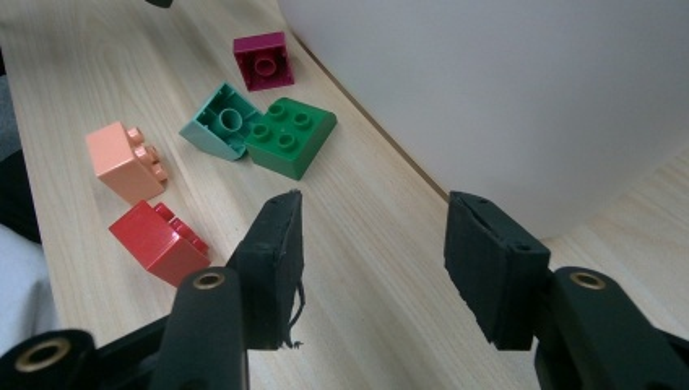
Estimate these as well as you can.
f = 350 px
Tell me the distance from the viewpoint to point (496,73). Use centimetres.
approx. 10.5 cm
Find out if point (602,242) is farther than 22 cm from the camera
no
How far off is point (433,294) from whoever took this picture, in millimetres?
approx. 161 mm
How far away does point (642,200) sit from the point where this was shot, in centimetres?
approx. 17.7 cm
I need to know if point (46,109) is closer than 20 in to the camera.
yes
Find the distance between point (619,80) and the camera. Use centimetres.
approx. 8.2 cm
